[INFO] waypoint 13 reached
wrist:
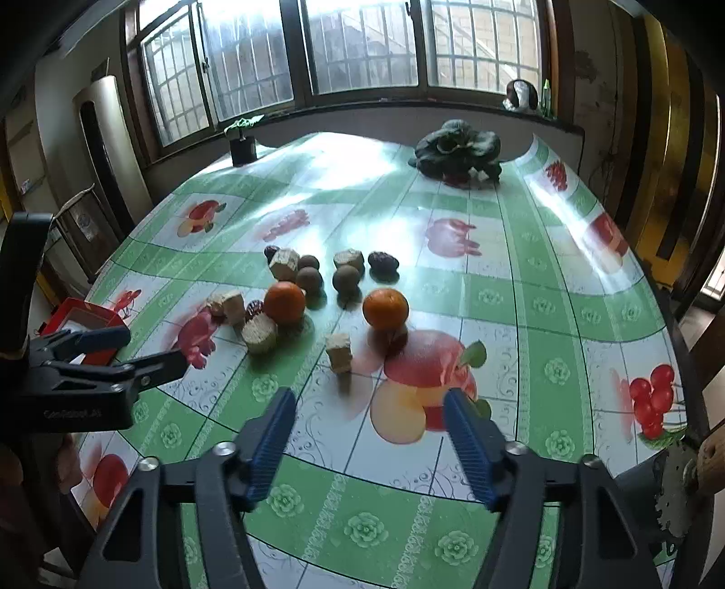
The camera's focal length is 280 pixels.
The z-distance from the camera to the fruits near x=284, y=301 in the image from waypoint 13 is 21 cm.
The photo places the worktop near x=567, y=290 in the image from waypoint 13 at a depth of 22 cm.
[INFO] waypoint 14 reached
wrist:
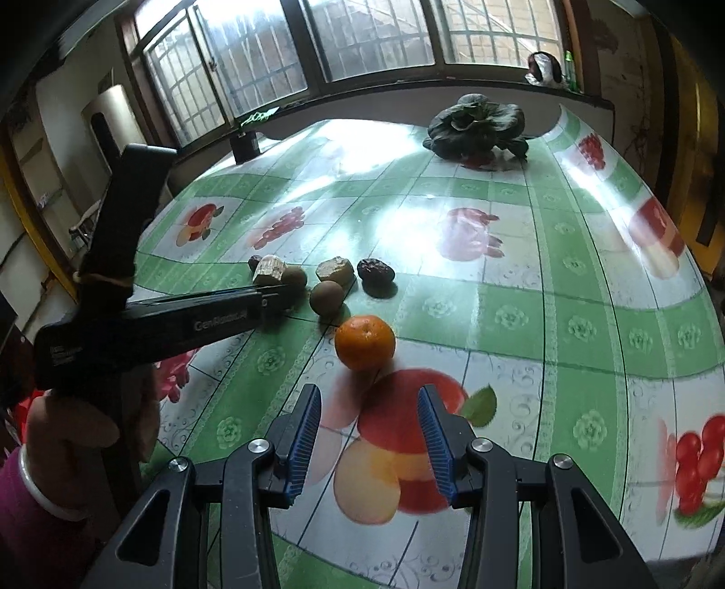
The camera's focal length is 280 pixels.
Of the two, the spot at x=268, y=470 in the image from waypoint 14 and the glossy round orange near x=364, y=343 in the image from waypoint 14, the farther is the glossy round orange near x=364, y=343 in the image from waypoint 14.
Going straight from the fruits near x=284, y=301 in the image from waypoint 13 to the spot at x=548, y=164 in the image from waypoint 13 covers 51 cm.
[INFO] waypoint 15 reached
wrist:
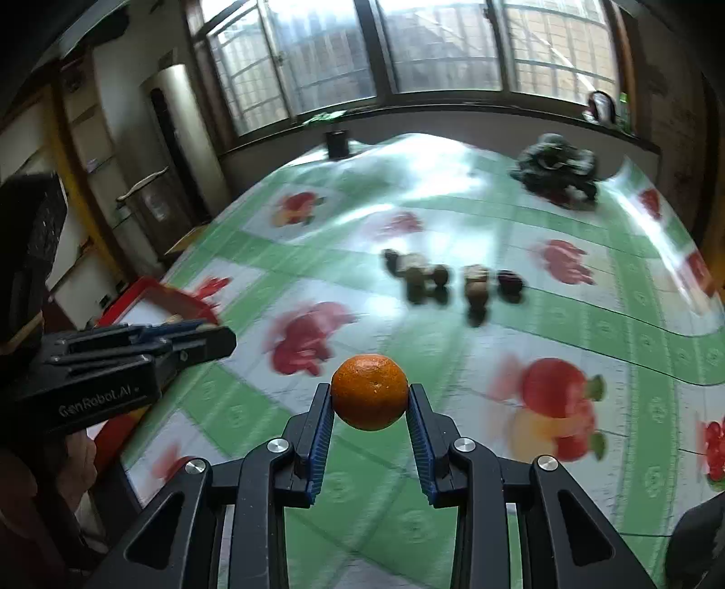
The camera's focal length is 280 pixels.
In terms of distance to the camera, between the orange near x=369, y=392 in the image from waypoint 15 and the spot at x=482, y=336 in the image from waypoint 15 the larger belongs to the spot at x=482, y=336 in the image from waypoint 15.
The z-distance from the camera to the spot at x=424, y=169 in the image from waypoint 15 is 46 cm.
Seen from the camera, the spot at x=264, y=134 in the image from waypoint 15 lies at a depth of 155 cm.
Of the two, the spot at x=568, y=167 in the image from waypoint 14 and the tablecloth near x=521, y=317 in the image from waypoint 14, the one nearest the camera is the tablecloth near x=521, y=317 in the image from waypoint 14.
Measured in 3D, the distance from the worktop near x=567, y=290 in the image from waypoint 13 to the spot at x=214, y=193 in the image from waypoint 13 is 56 cm.
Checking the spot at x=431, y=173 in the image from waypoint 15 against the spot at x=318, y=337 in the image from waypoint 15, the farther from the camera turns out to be the spot at x=431, y=173 in the image from waypoint 15.
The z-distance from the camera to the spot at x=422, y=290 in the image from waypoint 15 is 26 cm.
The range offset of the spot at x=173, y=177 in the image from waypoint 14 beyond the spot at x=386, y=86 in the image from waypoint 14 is 63 cm.
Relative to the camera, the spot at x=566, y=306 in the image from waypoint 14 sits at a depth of 16 cm.
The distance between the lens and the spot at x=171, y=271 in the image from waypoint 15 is 40 cm.
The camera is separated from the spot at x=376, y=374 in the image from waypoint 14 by 16 cm.
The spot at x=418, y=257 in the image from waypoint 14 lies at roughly 22 cm from the camera.
